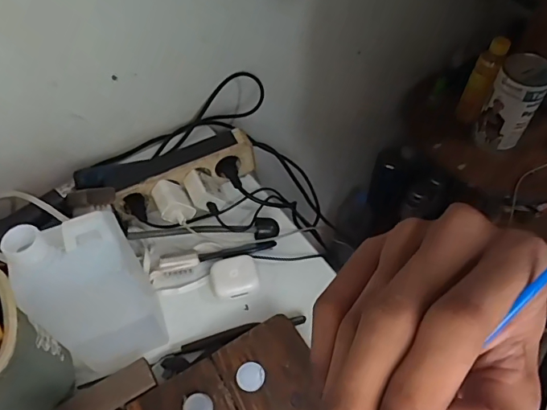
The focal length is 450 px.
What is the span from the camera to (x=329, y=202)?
4.209 ft

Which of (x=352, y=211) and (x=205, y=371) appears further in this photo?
(x=352, y=211)

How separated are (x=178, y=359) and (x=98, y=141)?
33.4 cm

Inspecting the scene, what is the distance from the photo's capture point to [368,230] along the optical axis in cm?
117.5

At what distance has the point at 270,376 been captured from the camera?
43.9 cm

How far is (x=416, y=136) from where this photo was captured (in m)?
1.152

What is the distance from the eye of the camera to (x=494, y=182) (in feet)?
2.791

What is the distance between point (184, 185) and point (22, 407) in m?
0.303

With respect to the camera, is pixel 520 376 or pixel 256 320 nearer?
pixel 520 376

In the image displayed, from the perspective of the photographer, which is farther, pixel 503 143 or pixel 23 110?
pixel 503 143

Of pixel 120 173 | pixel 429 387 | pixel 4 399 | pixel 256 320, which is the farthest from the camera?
pixel 120 173

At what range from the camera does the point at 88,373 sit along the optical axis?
48.9cm

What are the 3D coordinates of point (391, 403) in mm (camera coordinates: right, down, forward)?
(38, 64, 144)

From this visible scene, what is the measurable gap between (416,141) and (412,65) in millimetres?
194

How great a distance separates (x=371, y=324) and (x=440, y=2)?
87.8 centimetres

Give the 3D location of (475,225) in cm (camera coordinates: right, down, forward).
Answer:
(7.7, 0.8, 17.2)

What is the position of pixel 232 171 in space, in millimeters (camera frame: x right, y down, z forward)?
(-55, -46, 614)

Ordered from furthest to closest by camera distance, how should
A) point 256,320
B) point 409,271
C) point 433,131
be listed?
point 433,131, point 256,320, point 409,271

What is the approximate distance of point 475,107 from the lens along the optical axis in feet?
3.034

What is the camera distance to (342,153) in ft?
4.055

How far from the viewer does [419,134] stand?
1147 millimetres

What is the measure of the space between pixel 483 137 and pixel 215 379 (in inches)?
28.16

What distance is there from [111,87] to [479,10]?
0.715 meters
